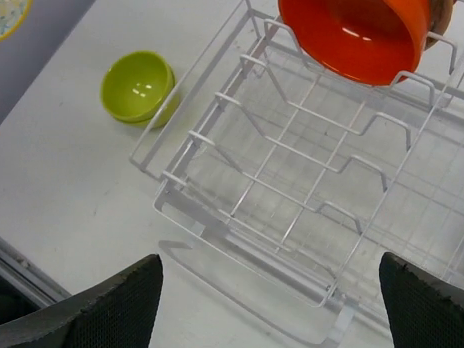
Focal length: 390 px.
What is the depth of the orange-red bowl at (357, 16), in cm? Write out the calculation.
Actual span ≈ 10.5 cm
Opposite edges: (284, 22), (429, 22)
Apparent span = 429 - 284 = 145 px
Depth = focal length * actual span / apparent span = 390 * 10.5 / 145 = 28.2 cm
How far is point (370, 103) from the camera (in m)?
0.564
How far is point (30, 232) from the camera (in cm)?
60.5
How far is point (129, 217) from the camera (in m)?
0.582
